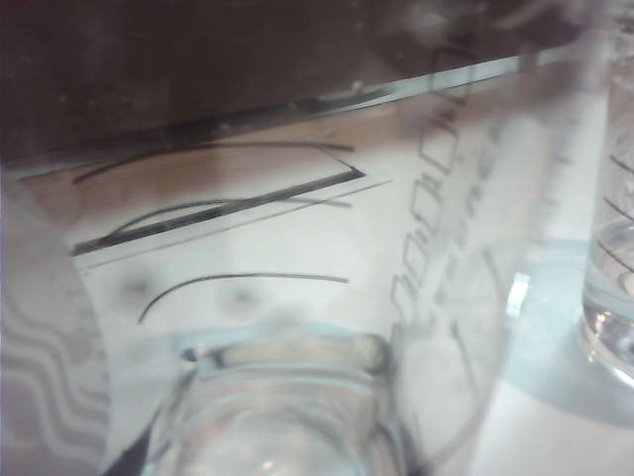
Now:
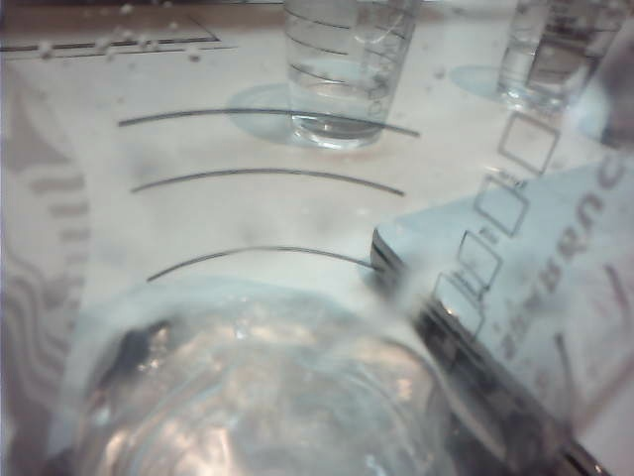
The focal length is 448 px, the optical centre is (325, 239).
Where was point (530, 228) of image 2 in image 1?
out of view
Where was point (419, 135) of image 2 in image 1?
out of view
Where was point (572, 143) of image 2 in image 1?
out of view
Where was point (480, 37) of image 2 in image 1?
out of view
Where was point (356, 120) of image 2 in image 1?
out of view
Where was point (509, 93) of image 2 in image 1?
out of view
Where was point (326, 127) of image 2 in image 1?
out of view
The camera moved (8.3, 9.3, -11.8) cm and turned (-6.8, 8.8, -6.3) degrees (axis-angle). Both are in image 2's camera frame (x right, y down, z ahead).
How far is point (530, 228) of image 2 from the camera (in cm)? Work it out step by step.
Match in image 1: out of view, so can't triangulate
Depth ≈ 18.5 cm
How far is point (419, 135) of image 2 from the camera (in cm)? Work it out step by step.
Match in image 1: out of view, so can't triangulate
Depth ≈ 29.8 cm
